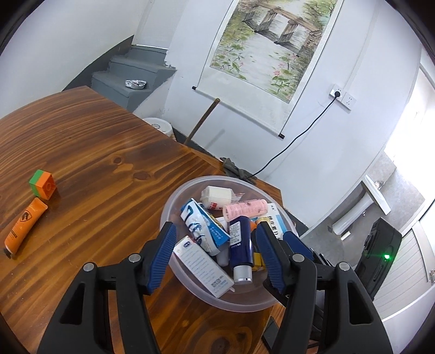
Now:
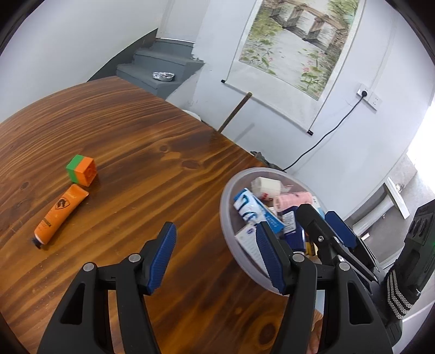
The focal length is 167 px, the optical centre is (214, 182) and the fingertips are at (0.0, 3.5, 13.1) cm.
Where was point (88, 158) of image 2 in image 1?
[47, 173]
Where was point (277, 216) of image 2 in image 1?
[225, 227]
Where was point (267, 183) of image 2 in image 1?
[217, 192]
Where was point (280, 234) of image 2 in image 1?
[226, 246]
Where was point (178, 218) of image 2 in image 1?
[124, 230]
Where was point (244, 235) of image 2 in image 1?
[181, 248]
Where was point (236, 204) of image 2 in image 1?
[182, 214]
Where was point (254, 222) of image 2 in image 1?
[198, 234]
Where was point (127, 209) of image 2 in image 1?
[79, 221]
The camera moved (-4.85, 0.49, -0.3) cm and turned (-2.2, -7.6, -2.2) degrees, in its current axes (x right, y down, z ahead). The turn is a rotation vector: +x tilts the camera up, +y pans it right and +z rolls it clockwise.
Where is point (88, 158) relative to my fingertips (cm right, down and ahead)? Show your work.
In image 1: (47, 173)
Lens distortion: too large to triangulate
Depth by eye ~ 19.4 cm
Right of the camera ~ -18.6 cm
Down from the camera ~ -3.5 cm
From the fingertips = (right, down, depth) - fingertips = (-18.6, -3.5, 19.4) - (0.0, 3.5, 13.1) = (-18.6, -7.0, 6.3) cm
Between the fingers? no
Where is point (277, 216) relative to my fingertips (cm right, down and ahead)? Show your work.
In image 1: (225, 227)
Lens distortion: too large to triangulate
Depth by eye ~ 23.0 cm
Right of the camera ~ 9.3 cm
Down from the camera ~ 5.1 cm
From the fingertips = (right, down, depth) - fingertips = (9.3, 5.1, 23.0) - (0.0, 3.5, 13.1) = (9.3, 1.6, 9.9) cm
Between the fingers? no
